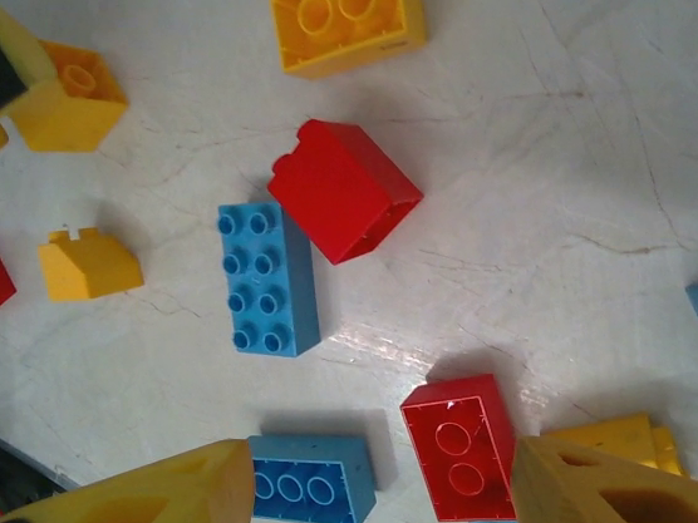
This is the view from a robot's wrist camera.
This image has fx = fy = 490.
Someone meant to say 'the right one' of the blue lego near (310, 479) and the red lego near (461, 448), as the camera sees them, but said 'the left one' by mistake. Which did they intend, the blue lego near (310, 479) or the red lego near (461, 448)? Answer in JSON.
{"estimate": "the red lego"}
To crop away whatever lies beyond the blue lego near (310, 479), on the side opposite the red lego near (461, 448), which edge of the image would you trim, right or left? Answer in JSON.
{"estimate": "left"}
